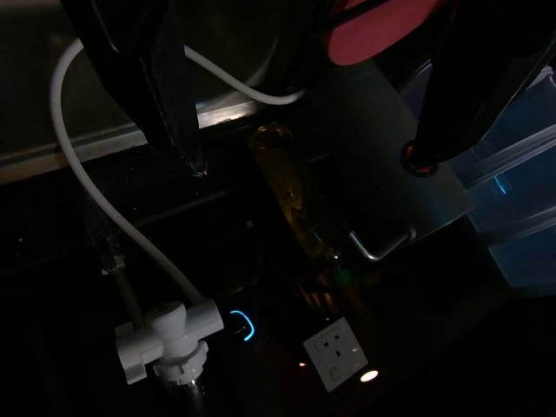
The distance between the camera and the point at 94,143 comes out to 16.2 in.
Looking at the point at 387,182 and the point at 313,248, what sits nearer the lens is the point at 387,182.
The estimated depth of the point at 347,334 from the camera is 21.0 in.
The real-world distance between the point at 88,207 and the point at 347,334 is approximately 16.0 in.
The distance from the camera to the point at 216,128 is 19.1 in.
